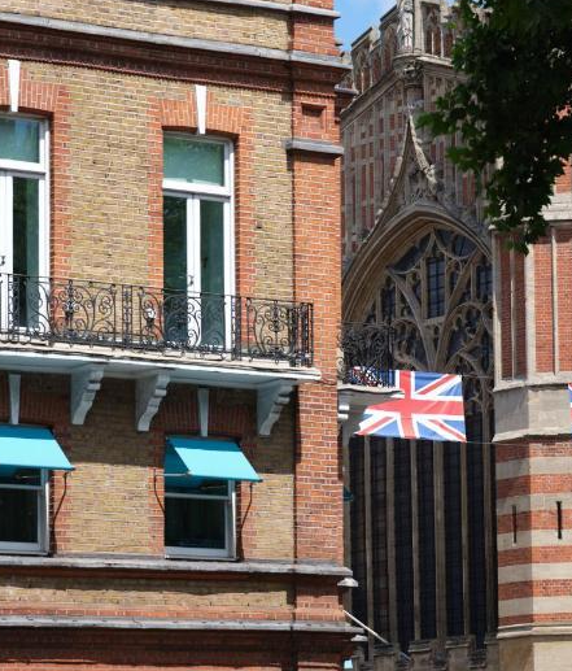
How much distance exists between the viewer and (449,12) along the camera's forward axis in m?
61.9

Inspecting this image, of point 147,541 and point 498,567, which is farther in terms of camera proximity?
point 498,567

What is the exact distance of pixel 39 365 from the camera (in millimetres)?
31363

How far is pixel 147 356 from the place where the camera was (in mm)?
31805

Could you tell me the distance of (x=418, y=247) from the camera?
62.0 metres

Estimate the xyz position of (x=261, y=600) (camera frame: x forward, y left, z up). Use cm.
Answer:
(3282, 30, -325)

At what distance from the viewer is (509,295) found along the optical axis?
57.4 m

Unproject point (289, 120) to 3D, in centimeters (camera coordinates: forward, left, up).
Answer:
(3403, -5, 273)

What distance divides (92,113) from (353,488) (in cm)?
3084

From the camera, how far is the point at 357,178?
210 ft

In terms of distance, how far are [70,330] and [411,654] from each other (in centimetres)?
2953

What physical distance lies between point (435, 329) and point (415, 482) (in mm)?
3526

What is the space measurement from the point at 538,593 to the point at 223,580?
24012 millimetres

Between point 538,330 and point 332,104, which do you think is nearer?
point 332,104

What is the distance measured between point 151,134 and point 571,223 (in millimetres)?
24479

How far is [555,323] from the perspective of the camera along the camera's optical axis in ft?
185

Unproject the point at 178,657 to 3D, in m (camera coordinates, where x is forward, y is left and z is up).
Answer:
(32.11, 1.29, -3.86)

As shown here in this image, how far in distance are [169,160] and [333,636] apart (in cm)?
623

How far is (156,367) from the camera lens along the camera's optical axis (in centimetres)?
3177

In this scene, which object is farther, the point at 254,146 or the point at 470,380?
the point at 470,380

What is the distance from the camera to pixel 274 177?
33.8 meters
